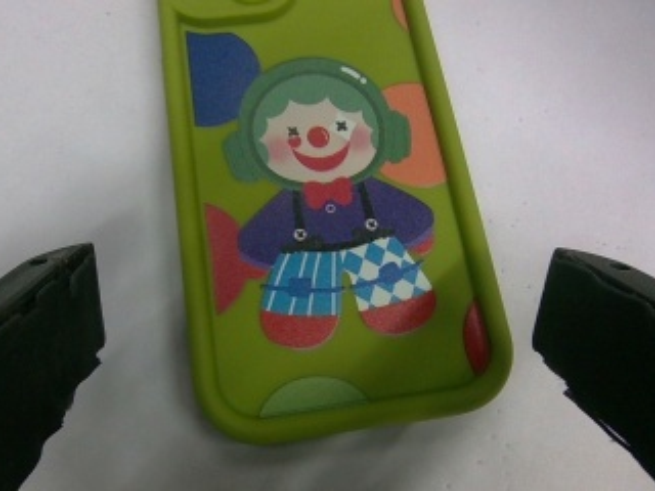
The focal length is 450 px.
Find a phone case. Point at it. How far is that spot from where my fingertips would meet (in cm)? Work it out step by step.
Where the fingertips would meet: pixel (314, 275), depth ≈ 11.4 cm
Phone case: pixel (351, 338), depth ≈ 10.5 cm
Ahead = object depth - fingertip depth = 10.5 - 11.4 = -0.9 cm
Right of the fingertips ≈ 0.8 cm
Down from the fingertips ≈ 1.4 cm
Straight-line distance = √(ahead² + right² + down²) = √((-0.9)² + 0.8² + 1.4²) = 1.8 cm
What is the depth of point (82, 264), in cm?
7.9
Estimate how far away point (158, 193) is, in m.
0.12
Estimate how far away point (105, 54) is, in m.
0.13
